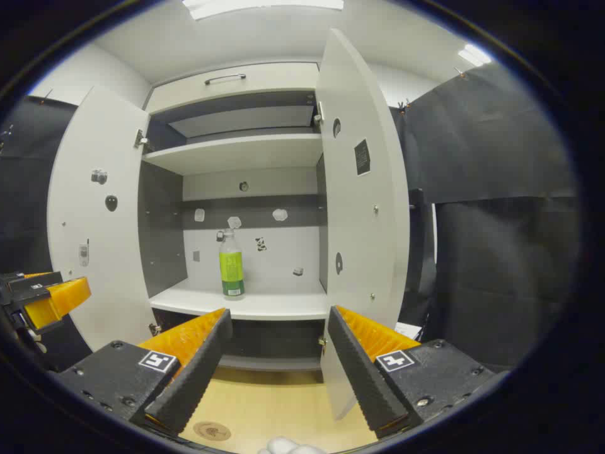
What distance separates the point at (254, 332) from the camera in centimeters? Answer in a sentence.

It's about 61.3 centimetres away.

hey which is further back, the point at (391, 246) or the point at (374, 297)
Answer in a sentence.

It's the point at (374, 297).

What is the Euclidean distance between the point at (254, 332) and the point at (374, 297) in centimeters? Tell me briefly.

Around 59.5 centimetres.

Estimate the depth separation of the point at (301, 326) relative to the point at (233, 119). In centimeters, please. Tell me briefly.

12.2 centimetres.

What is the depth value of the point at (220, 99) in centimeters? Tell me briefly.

39.4 centimetres or so.

